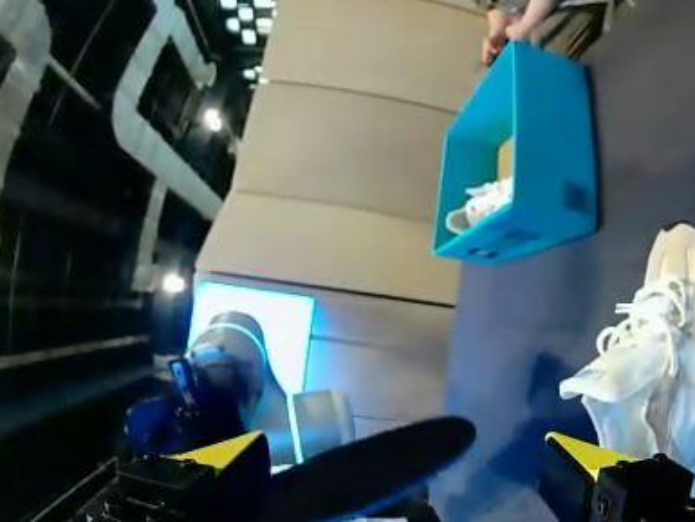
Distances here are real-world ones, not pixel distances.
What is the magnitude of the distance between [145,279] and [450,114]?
572.0cm

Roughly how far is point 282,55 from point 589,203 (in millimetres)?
2484

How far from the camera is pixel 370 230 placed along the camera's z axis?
2.361 m

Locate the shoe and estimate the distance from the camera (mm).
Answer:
[679, 335], 205 mm

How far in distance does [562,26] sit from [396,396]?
80.13 inches

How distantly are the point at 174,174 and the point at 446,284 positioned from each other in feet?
19.202

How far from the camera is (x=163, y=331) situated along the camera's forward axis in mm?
6247

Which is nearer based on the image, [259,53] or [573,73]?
[573,73]

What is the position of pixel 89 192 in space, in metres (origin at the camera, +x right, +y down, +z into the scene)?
(-3.784, -1.081, 4.555)

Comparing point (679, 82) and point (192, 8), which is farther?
point (192, 8)

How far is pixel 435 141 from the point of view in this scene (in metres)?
2.447

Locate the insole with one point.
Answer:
[365,474]

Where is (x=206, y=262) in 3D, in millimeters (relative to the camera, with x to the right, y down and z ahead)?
(-796, -4, 2047)

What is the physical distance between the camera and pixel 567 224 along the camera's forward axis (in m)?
0.455

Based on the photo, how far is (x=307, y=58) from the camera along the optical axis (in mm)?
2367

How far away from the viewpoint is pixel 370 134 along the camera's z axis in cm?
244.5

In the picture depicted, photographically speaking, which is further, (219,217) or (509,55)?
(219,217)

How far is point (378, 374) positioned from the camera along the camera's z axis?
209.2cm

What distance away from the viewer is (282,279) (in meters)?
2.051
